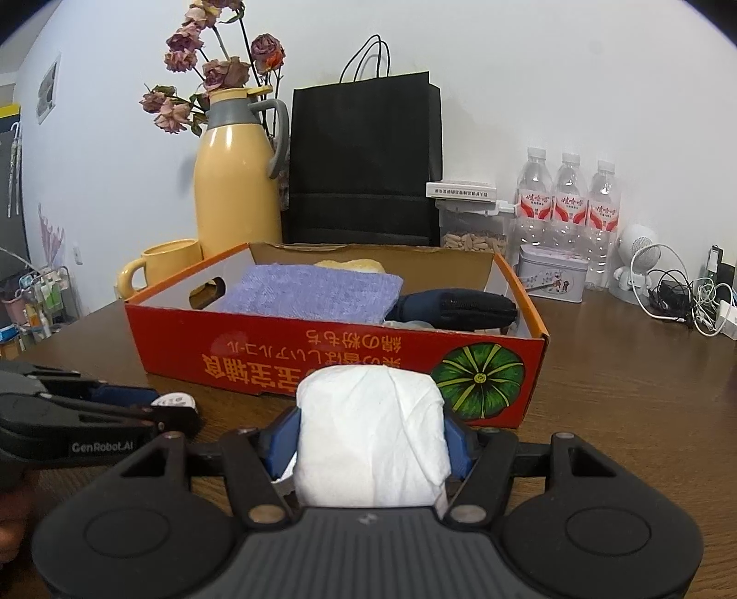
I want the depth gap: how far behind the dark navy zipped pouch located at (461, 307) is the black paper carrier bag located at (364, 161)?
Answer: 26.2 cm
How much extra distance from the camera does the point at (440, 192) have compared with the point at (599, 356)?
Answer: 12.8 cm
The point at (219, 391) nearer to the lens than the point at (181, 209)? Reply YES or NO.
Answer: YES
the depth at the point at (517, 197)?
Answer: 49.5 cm
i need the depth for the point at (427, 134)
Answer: 42.7 cm
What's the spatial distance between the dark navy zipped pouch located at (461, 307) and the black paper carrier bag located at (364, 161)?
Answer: 36.8 cm
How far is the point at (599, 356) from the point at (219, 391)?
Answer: 36.0 cm
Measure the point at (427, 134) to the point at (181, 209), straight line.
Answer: 71.0 cm
